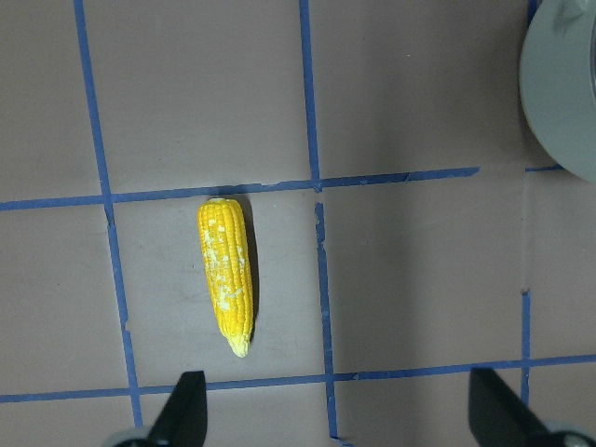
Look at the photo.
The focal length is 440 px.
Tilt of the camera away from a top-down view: 11 deg
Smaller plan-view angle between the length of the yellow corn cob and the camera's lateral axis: 83 deg
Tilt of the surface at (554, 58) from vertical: 12 deg
